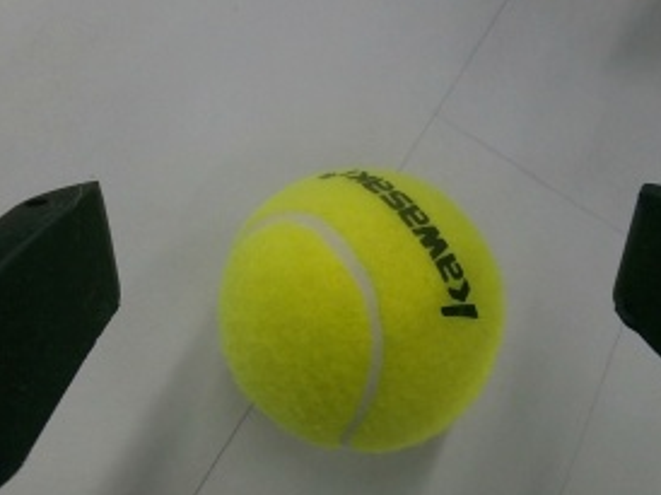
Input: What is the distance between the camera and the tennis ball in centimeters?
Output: 9.6
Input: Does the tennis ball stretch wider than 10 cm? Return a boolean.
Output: false
